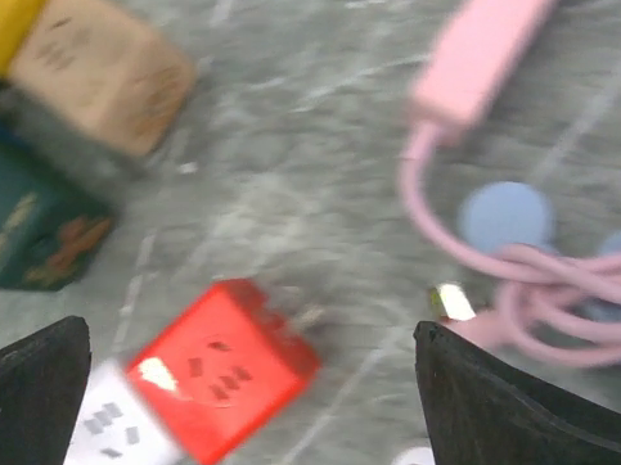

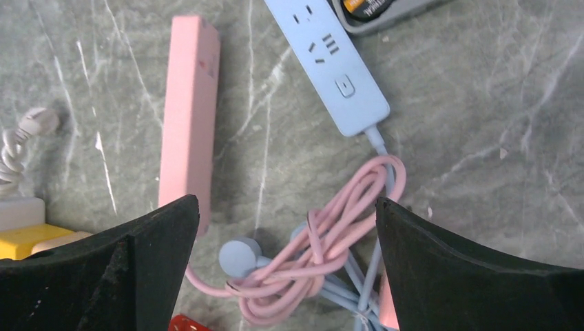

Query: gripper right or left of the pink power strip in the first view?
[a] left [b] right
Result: a
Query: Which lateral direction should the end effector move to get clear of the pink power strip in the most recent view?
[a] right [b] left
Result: a
